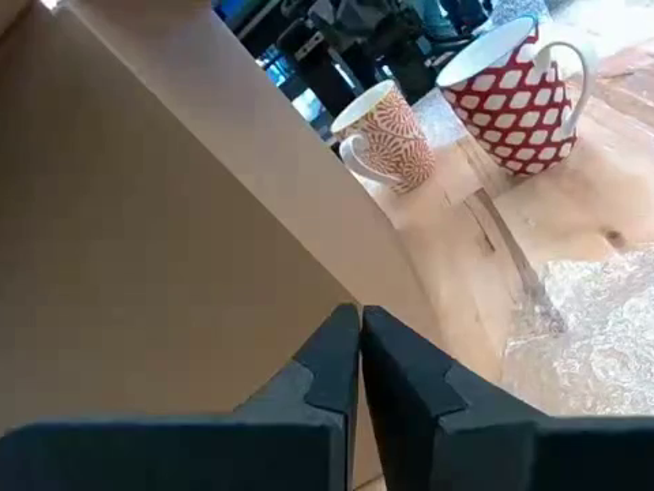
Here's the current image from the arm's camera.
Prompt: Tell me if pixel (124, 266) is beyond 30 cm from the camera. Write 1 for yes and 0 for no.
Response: 0

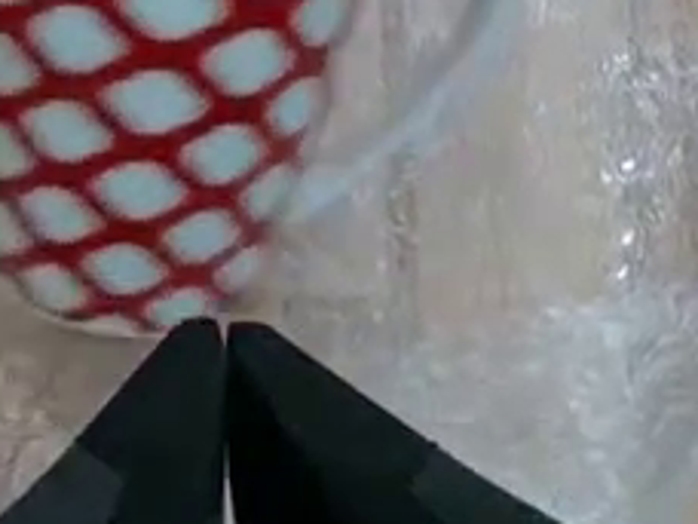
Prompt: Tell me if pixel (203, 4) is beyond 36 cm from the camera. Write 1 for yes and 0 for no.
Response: 0

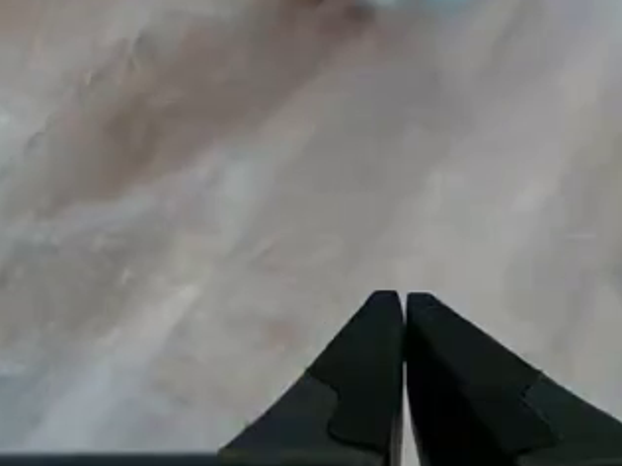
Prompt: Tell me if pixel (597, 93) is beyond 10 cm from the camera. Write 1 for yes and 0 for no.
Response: 1

